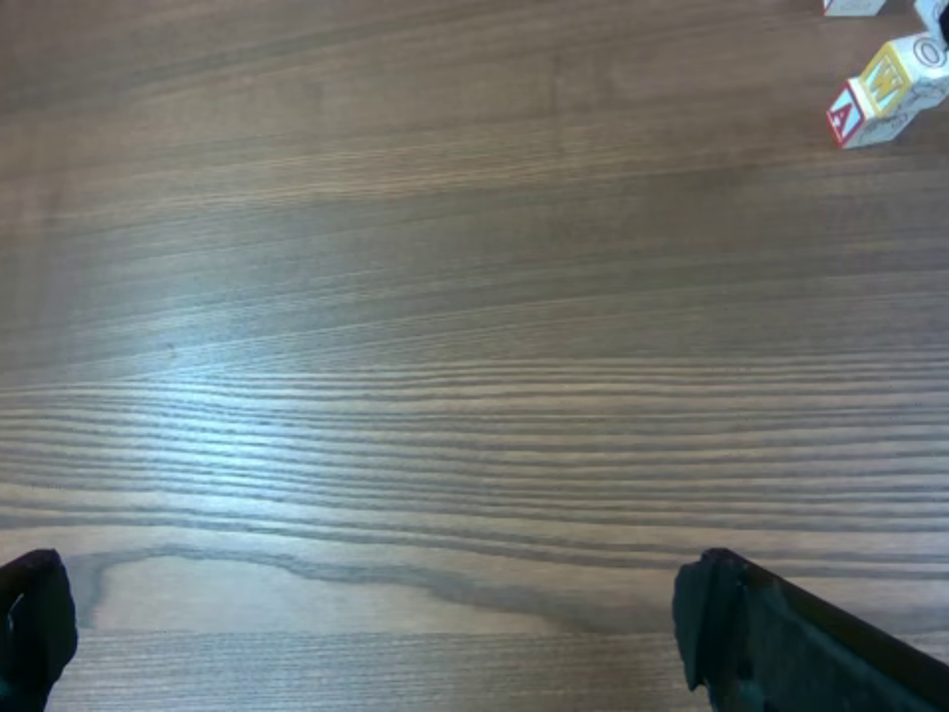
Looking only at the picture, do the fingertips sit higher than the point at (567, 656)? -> Yes.
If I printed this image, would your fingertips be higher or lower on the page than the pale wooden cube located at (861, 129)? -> Lower.
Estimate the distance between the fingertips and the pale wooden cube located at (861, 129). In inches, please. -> 16.7 in.
